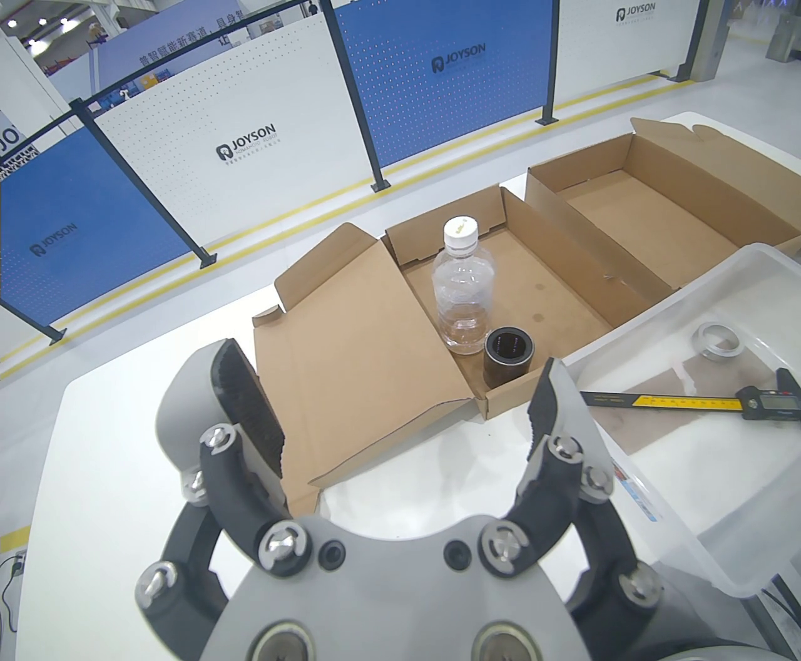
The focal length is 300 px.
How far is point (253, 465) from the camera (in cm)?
8.5
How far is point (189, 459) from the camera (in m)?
0.094
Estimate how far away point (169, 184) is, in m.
1.881
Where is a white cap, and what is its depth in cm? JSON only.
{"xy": [462, 234], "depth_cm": 26.1}
